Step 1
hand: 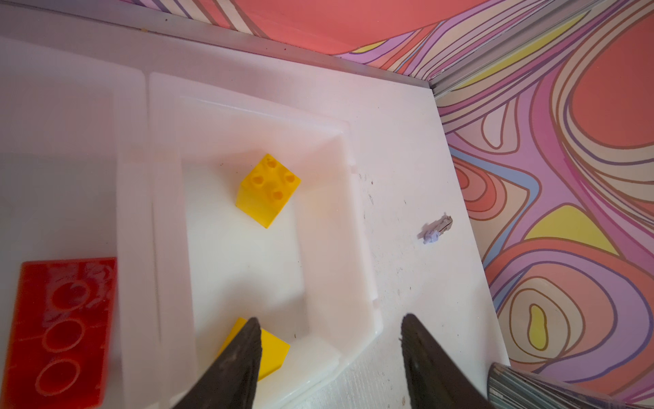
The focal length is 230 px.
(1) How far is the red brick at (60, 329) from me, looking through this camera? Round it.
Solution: Around 10 cm.
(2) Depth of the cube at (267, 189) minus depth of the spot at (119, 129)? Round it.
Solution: Around 8 cm.
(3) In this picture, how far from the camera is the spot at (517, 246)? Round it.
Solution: Around 47 cm.
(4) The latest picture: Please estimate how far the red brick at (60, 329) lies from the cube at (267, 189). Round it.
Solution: Around 12 cm.
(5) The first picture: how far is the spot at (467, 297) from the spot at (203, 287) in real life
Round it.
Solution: Around 42 cm.
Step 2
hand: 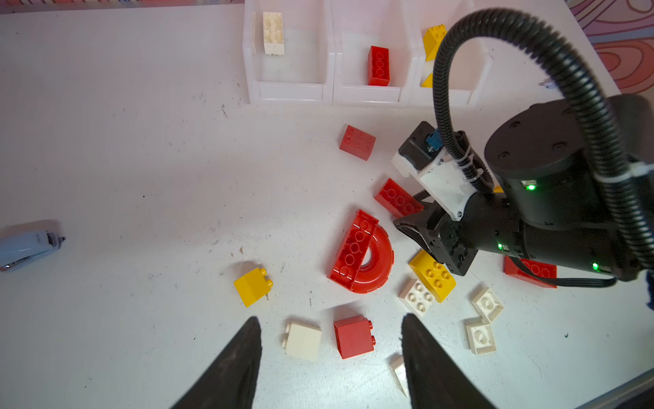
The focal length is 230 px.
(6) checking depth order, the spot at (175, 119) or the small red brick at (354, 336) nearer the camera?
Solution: The small red brick at (354, 336).
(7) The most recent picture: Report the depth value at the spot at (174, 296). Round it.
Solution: Around 28 cm.
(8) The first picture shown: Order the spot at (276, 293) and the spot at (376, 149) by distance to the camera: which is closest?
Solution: The spot at (276, 293).
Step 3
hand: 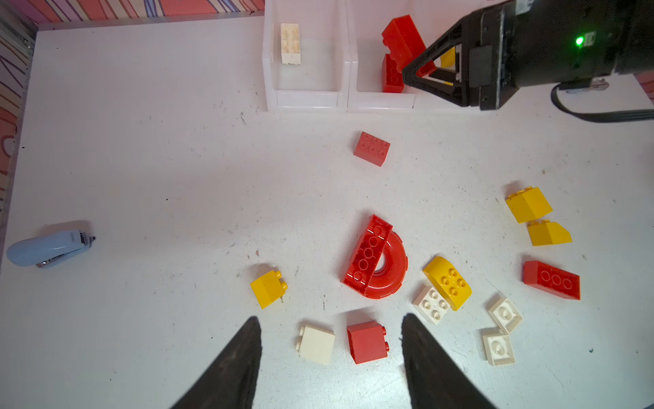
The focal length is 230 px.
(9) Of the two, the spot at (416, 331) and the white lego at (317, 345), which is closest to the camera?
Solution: The spot at (416, 331).
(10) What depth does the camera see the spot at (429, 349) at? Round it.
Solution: Around 7 cm.
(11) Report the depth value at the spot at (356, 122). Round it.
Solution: Around 38 cm.
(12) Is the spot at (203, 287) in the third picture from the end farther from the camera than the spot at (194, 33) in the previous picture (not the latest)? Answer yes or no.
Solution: No.
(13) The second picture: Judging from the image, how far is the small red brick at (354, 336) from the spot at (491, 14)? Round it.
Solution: Around 28 cm.
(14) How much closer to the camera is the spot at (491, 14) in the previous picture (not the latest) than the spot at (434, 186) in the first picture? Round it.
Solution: 29 cm.
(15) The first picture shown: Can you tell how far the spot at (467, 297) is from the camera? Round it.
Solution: Around 40 cm.
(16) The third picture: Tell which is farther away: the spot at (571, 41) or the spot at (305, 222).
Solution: The spot at (305, 222).
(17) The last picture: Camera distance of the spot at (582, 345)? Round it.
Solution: Around 32 cm.
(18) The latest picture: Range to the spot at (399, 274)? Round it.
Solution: Around 31 cm.
